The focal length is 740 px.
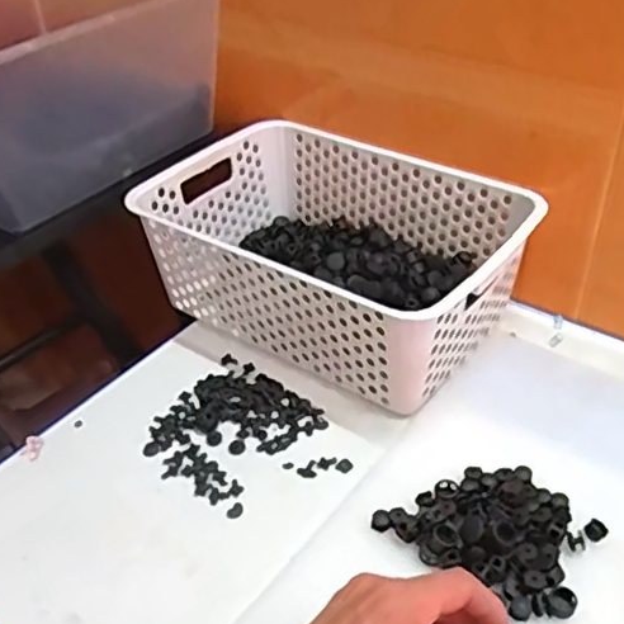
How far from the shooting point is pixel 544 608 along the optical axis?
0.423 m

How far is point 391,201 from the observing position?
712 mm

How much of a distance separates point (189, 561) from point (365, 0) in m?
0.476

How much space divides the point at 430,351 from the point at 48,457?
304mm

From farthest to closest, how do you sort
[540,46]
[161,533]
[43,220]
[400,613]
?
[43,220] > [540,46] > [161,533] > [400,613]

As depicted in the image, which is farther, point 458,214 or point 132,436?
point 458,214

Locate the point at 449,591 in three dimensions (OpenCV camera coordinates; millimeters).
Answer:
(70, 142, 362)

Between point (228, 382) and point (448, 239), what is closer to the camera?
point (228, 382)

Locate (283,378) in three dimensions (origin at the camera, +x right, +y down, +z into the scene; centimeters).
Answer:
(-2.4, 5.6, 61.5)

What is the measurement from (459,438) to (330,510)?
11.1 cm

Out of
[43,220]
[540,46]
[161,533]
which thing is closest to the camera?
[161,533]

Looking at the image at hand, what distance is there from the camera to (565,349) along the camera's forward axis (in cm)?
63.0

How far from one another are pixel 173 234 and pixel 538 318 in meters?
0.333

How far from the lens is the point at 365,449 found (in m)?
0.547

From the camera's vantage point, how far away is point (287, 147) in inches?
30.02

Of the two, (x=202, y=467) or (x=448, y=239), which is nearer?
(x=202, y=467)

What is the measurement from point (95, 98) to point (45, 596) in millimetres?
445

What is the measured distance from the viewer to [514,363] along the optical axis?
2.000 ft

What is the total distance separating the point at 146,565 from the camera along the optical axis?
0.482 meters

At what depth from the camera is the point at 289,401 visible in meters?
0.595

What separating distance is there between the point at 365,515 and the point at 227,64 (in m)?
0.504

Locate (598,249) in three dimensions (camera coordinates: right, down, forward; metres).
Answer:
(0.240, -0.052, 0.616)

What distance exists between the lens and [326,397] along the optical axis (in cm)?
59.3
